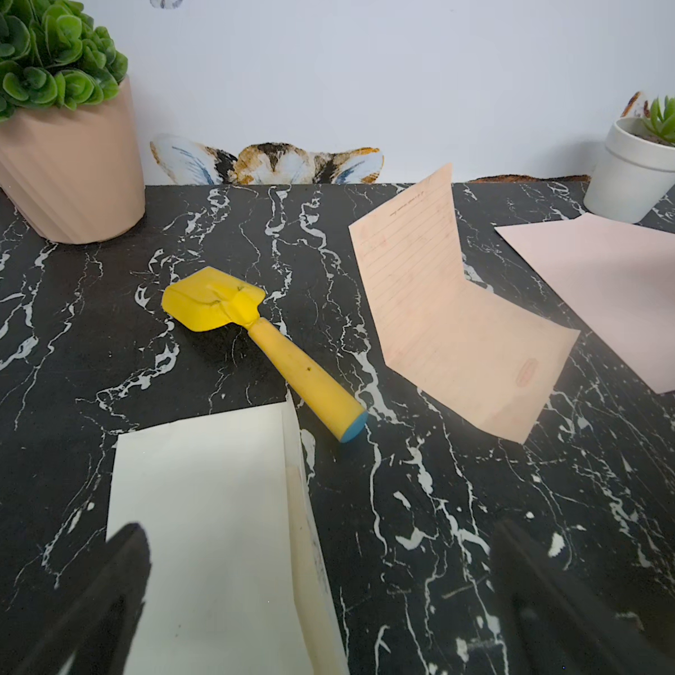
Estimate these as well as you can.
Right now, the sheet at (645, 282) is 0.429 metres from the gripper tips.
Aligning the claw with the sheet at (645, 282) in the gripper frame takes 0.318 metres to the right and 0.040 metres down.
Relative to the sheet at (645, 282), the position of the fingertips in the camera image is lower.
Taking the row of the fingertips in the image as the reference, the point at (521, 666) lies below it.
